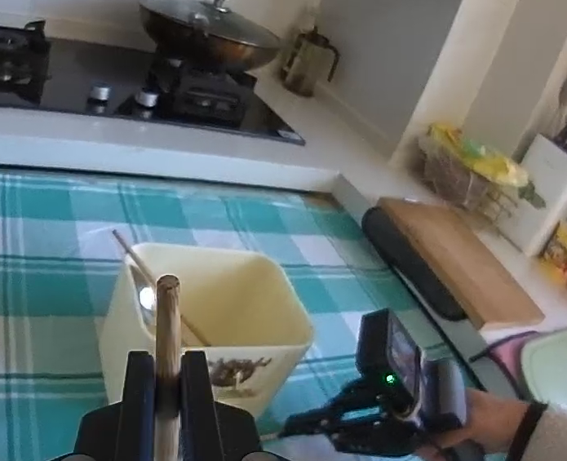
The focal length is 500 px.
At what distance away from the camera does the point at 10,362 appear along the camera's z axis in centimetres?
41.4

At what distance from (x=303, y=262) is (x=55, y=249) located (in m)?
0.374

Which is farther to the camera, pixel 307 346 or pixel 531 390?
pixel 531 390

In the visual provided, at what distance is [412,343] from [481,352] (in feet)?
0.998

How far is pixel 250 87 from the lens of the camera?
1.058 meters

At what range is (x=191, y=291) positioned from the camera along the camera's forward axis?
19.47 inches

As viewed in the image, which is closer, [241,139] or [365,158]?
[241,139]

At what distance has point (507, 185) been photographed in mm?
1034

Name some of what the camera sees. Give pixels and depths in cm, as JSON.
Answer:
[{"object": "cream holder", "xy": [207, 328], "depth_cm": 51.6}]

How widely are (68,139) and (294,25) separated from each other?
0.916 metres

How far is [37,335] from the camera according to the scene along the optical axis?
0.455 m

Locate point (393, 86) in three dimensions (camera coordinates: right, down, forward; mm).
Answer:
(276, -339, 1166)

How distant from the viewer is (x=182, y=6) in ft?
3.117

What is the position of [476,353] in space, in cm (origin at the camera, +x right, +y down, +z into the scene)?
(29.3, 17.5, 69.6)

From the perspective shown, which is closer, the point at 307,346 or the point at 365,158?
the point at 307,346

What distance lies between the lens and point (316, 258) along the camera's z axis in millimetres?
803

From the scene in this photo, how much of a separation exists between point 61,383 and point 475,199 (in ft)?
3.110

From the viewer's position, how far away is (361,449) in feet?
1.384
